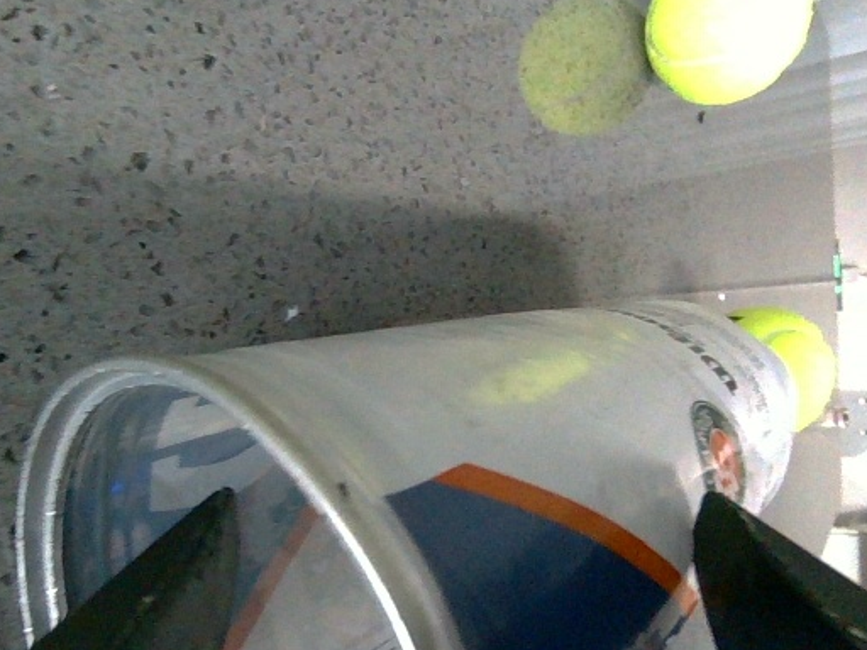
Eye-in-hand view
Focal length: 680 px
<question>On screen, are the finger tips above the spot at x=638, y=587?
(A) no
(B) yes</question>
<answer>B</answer>
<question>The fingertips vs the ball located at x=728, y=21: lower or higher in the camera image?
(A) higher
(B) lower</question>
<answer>B</answer>
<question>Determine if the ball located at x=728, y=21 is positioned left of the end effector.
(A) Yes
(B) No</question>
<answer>B</answer>
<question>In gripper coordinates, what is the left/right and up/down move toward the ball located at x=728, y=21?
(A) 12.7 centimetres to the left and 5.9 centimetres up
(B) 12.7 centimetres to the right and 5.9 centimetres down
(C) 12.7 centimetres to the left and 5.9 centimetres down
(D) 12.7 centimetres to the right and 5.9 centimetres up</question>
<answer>D</answer>
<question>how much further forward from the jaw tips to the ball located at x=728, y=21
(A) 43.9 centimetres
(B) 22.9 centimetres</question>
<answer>B</answer>
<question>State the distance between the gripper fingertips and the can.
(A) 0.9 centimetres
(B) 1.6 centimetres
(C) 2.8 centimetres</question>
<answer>C</answer>
